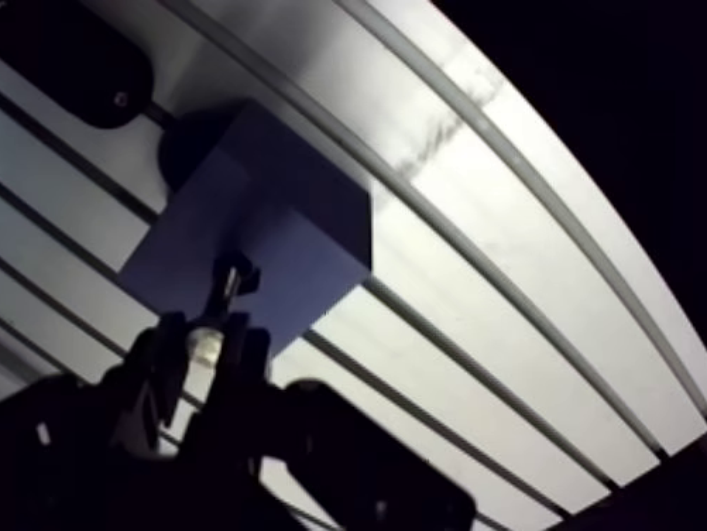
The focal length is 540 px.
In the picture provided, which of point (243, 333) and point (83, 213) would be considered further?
point (83, 213)

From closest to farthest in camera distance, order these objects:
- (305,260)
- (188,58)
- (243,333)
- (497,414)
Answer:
(243,333) < (305,260) < (188,58) < (497,414)

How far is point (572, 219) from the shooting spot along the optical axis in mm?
272

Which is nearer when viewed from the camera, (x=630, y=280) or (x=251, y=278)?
(x=251, y=278)

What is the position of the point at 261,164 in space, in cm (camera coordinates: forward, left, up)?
(19.6, 3.4, 3.7)

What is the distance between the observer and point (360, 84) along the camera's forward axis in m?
0.23

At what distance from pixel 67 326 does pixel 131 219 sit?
0.333ft

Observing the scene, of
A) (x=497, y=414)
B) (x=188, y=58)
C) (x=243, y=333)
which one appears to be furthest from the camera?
(x=497, y=414)

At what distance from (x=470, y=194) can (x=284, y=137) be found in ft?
0.31

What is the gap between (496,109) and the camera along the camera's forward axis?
0.24 m

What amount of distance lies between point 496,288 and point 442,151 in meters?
0.09

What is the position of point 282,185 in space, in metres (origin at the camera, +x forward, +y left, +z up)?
(0.196, 0.026, 0.029)

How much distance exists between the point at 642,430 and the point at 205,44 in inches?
15.50

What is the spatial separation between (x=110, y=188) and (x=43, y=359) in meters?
0.15

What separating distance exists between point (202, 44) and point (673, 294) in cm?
29.6

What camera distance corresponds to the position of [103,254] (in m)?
0.28

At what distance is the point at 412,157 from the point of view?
0.826ft

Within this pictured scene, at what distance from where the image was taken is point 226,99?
0.783 ft

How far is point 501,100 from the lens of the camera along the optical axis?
235mm

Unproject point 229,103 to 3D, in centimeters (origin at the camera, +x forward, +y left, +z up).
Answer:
(24.0, 5.7, 7.6)

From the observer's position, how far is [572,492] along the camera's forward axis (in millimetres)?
389

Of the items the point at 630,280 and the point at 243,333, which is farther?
the point at 630,280

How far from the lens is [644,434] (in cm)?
36.4
